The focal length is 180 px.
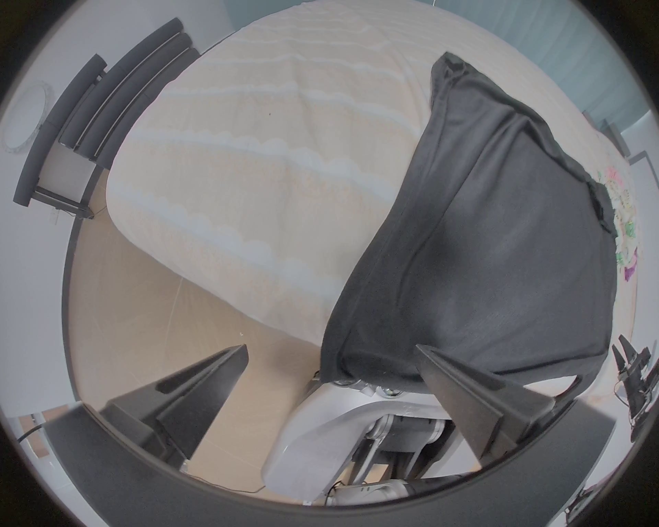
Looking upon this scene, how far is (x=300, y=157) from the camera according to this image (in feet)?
0.386

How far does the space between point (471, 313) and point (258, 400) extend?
69.5 cm

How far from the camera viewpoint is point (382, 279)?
104 millimetres

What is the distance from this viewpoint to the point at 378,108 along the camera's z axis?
0.121m

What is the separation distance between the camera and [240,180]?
11.8cm

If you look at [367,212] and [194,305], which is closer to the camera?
[367,212]

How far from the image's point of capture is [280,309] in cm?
12.0

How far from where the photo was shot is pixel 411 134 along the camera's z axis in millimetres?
118

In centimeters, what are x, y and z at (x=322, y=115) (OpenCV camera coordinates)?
(-0.5, -12.3, 12.2)

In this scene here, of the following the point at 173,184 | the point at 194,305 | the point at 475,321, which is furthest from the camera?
the point at 194,305

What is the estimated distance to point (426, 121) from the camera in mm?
118

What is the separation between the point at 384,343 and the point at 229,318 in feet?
1.872

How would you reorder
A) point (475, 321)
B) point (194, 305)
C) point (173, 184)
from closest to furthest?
point (475, 321) < point (173, 184) < point (194, 305)

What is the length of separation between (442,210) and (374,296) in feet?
0.250

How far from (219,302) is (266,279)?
548mm

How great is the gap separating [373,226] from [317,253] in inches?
1.57

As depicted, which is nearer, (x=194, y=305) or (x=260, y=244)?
(x=260, y=244)

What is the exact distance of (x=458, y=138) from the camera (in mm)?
111

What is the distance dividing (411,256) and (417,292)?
0.023 m

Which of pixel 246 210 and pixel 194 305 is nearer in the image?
pixel 246 210

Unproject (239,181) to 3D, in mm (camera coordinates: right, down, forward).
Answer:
(-67, -61, 117)

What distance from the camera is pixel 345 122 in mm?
120

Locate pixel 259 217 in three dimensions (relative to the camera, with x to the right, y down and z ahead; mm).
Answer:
(-47, -31, 115)
